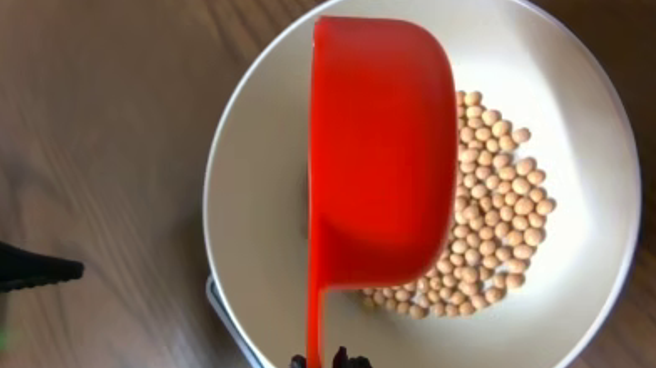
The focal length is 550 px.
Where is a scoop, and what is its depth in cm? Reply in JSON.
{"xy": [384, 92], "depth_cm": 9.5}
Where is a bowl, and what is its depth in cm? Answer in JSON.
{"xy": [457, 363], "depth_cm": 22.1}
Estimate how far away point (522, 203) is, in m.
0.236
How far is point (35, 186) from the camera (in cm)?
45.4
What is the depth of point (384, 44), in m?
0.100
